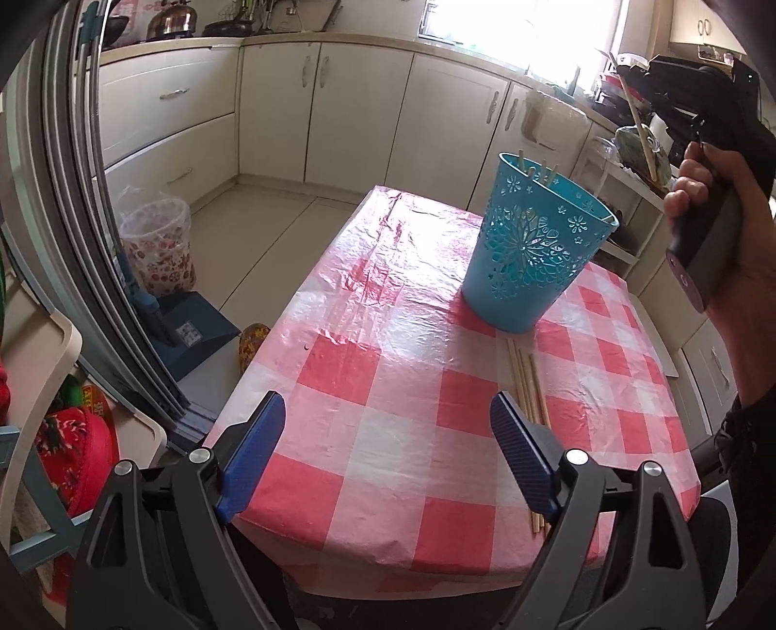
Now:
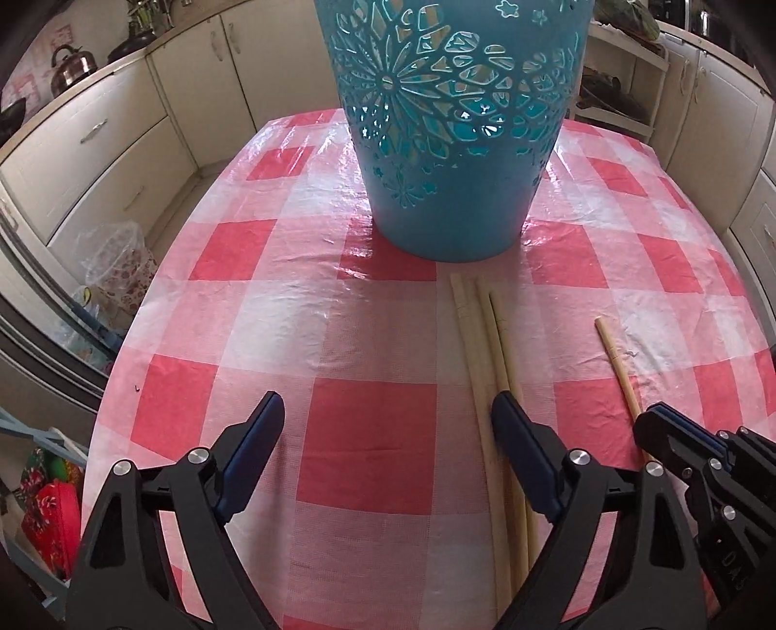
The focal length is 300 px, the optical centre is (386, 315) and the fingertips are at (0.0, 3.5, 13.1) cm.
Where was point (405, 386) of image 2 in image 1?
[483, 380]
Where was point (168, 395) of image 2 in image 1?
[340, 358]
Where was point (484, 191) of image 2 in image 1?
[534, 302]
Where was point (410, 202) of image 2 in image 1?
[499, 296]
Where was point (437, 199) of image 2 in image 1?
[513, 300]
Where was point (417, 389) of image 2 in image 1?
[489, 383]
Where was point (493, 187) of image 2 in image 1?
[539, 301]
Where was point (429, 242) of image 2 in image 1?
[499, 318]
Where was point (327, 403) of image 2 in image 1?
[449, 380]
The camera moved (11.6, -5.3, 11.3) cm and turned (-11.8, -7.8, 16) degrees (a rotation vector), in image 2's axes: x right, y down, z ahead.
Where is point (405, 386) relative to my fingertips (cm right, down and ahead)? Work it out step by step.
Match in image 1: (483, 380)
Lens distortion: too large to triangulate
Depth ≈ 12.4 cm
Right of the camera = (x - centre x) · depth / focal length = (405 - 386) · 12.4 / 300 = 0.8 cm
Down from the camera = (y - centre y) · depth / focal length = (386 - 315) · 12.4 / 300 = 2.9 cm
Offset = (right, down, depth) - fingertips = (0.8, 2.9, 12.4) - (0.0, 3.5, 13.1) = (0.8, -0.6, -0.7) cm
If I closed now, would that point be between the fingertips? yes
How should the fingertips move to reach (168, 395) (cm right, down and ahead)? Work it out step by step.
Match in image 1: (340, 358)
Lens distortion: too large to triangulate
Depth ≈ 12.5 cm
Right of the camera ≈ -11.7 cm
Down from the camera ≈ 4.3 cm
Offset = (right, down, depth) - fingertips = (-11.7, 4.3, 12.5) - (0.0, 3.5, 13.1) = (-11.7, 0.8, -0.6) cm
If I closed now, would that point be between the fingertips? no
